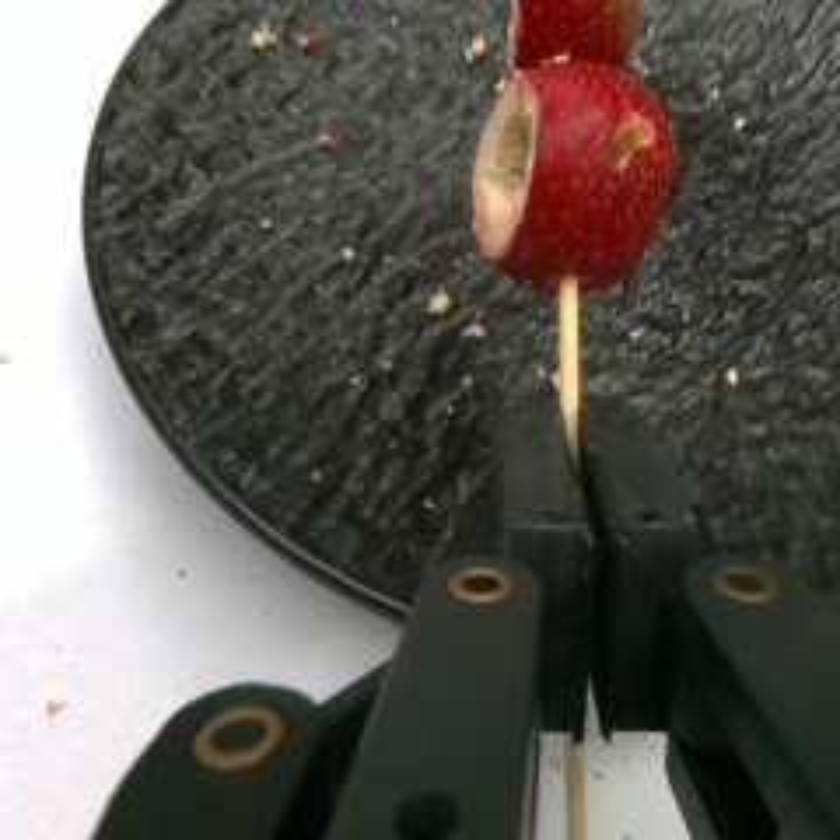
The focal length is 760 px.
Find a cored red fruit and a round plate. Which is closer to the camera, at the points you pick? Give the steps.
Cored red fruit: pixel (575, 159), depth ≈ 8.8 cm
Round plate: pixel (838, 334), depth ≈ 16.2 cm
Depths: 8.8 < 16.2
Closer: cored red fruit
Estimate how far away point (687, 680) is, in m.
0.072
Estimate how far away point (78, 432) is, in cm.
14.6
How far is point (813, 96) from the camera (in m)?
0.193
